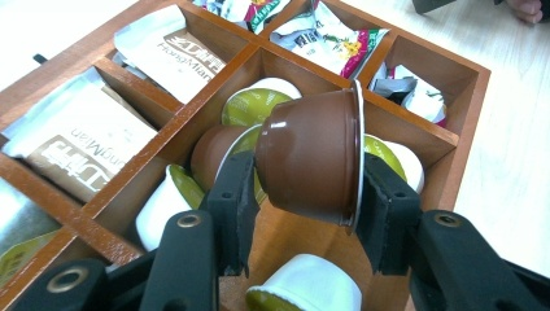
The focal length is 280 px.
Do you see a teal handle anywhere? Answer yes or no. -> no
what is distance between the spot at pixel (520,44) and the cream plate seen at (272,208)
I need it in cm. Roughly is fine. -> not visible
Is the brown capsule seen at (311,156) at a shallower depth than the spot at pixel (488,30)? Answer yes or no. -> yes
